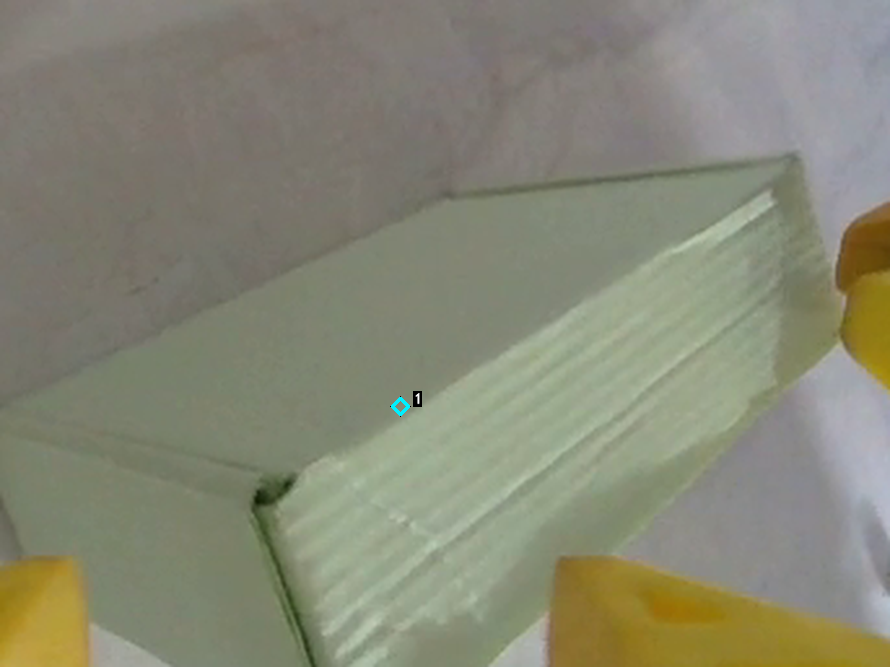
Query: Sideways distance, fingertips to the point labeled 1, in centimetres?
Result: right: 1.3 centimetres
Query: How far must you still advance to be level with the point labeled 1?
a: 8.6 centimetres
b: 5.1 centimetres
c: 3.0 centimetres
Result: b
